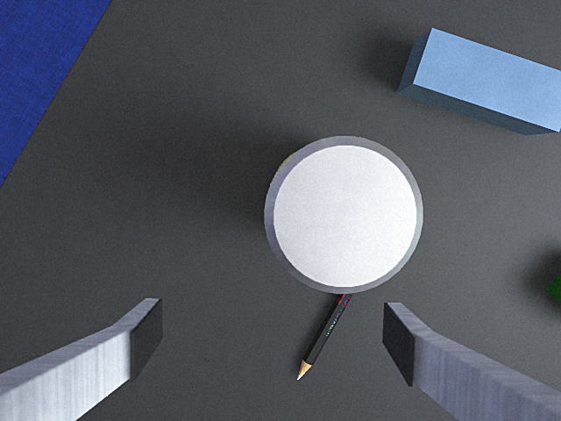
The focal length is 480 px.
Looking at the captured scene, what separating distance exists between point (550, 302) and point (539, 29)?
179 mm

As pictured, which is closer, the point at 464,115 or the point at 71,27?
the point at 464,115

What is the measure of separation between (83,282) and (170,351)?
0.245ft

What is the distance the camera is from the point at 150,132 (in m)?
0.310

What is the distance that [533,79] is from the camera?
0.269 meters

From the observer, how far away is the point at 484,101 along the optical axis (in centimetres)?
27.0

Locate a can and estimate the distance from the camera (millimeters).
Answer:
(343, 214), 193 millimeters

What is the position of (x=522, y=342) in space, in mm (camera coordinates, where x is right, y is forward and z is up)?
(166, 325, -90)

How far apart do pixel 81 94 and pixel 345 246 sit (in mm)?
213

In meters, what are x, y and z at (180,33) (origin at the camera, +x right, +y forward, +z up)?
(-0.064, 0.304, 0.113)

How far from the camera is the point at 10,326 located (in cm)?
32.4

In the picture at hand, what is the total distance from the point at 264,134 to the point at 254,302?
0.112m

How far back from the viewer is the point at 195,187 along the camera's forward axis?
0.314m

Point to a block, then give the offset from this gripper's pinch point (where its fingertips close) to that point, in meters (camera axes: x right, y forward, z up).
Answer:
[483,83], offset (0.117, 0.113, 0.108)

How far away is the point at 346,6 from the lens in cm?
30.2

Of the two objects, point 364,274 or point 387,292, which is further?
point 387,292

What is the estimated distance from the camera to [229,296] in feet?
1.056

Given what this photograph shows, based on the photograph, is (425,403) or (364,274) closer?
(364,274)

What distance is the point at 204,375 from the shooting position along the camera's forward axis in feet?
1.075
